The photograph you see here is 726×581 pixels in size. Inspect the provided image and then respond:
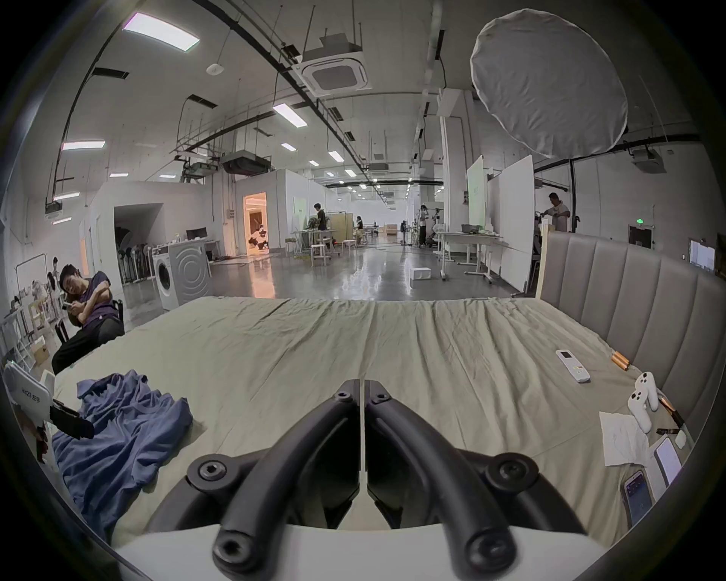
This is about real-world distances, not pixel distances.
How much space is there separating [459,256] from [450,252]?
0.261 m

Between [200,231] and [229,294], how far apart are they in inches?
186.39

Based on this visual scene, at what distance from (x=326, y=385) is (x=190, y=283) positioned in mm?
2612

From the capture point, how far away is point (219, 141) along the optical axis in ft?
15.916

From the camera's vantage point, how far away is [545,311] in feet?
2.331

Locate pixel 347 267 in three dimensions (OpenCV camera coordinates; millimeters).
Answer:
(-320, -470, 4364)

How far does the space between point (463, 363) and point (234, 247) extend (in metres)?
8.163

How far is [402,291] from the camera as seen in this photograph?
2.765 metres

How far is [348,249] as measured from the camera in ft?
21.402

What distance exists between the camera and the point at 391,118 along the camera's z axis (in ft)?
17.845

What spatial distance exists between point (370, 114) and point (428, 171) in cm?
278.4

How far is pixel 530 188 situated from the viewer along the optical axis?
1.853 metres

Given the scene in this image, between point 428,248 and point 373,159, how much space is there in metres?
4.005

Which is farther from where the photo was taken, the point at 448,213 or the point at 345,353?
the point at 448,213

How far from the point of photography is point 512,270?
2576 millimetres

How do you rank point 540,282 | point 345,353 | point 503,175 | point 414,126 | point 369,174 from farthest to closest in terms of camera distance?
point 369,174, point 414,126, point 503,175, point 540,282, point 345,353

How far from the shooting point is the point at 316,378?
462mm

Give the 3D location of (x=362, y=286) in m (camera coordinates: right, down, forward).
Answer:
(-0.013, -0.058, 3.069)

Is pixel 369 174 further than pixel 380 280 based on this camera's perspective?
Yes

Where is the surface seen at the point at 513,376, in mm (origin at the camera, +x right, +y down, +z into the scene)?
(362, 205, 408)

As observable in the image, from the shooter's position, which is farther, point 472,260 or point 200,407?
point 472,260

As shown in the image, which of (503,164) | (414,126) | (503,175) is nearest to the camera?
(503,175)

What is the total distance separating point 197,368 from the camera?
1.482 ft
